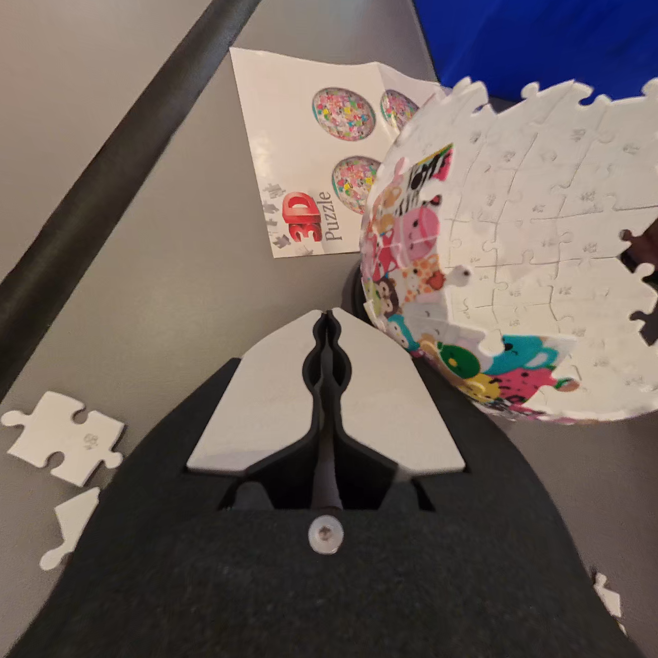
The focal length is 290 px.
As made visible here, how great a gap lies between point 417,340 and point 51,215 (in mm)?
168

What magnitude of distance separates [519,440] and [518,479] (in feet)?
0.48

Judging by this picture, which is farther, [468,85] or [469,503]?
[468,85]

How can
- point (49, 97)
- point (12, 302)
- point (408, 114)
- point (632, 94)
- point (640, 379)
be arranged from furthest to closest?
point (632, 94), point (408, 114), point (49, 97), point (12, 302), point (640, 379)

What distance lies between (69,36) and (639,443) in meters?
0.44

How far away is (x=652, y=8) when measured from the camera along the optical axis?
20.7 cm

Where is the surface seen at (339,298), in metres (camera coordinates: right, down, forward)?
(0.006, -0.017, 0.166)

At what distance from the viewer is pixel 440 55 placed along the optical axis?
242 mm

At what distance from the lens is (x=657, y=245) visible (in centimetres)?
19.0

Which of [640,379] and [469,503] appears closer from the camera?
[469,503]

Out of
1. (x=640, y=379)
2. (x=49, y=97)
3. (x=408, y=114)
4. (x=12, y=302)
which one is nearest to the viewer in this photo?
(x=640, y=379)

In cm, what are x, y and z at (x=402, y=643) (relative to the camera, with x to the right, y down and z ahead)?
(1.0, 4.2, 3.8)

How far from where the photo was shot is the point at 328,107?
20.1 centimetres

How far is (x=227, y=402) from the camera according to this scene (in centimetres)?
7.9

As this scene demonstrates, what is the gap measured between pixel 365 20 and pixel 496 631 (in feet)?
1.16

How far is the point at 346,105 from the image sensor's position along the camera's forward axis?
0.21 m

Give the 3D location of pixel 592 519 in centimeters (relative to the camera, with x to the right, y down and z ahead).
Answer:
(16.6, 12.0, 17.9)

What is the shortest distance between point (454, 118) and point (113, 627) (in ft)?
0.51

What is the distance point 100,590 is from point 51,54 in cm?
23.7

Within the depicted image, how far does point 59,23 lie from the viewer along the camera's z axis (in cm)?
15.8

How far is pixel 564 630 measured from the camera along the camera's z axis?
3.8 centimetres

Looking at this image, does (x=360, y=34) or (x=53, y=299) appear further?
(x=360, y=34)

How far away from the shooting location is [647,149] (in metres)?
0.11
